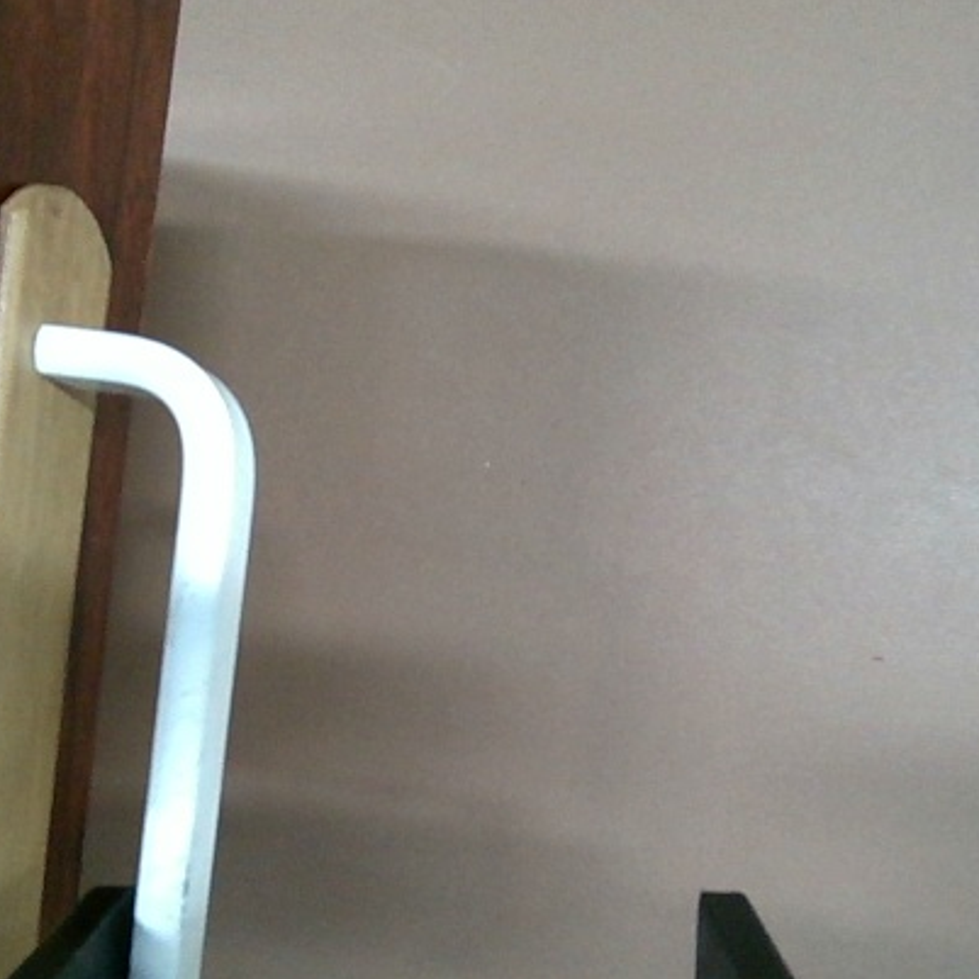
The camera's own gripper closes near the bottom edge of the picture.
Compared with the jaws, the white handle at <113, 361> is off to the left.
